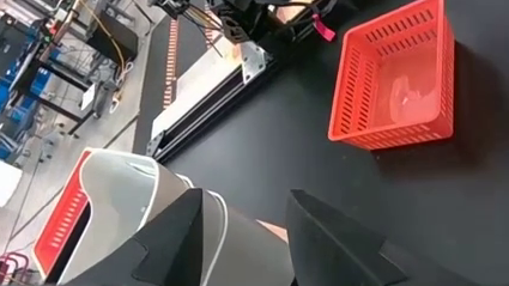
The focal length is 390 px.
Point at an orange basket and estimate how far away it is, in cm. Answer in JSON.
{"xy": [394, 90], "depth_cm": 43.8}
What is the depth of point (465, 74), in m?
0.382
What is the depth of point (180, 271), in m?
0.070
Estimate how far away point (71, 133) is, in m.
4.731
